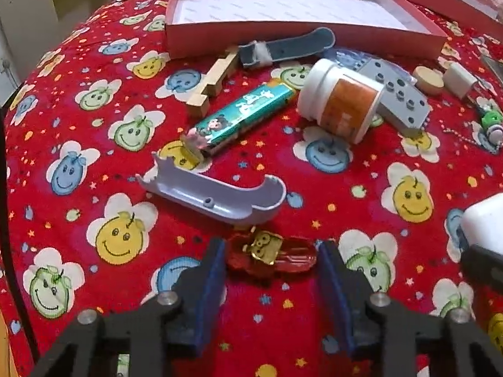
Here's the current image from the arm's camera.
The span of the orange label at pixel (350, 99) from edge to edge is 2 centimetres.
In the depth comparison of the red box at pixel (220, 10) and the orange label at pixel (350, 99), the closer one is the orange label.
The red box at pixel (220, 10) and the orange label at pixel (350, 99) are 22 centimetres apart.
